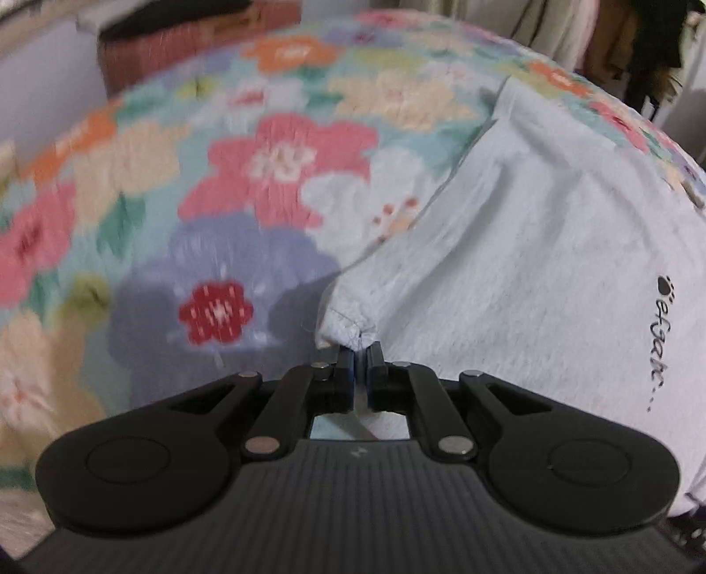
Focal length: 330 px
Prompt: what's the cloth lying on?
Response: A floral-patterned bedspread

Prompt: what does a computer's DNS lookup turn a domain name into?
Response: An IP address

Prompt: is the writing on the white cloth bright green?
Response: No, the writing on the cloth is black.

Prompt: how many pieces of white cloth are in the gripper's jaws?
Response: There is one piece of white cloth in the jaws.

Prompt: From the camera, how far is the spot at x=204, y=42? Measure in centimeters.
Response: 46.2 centimetres

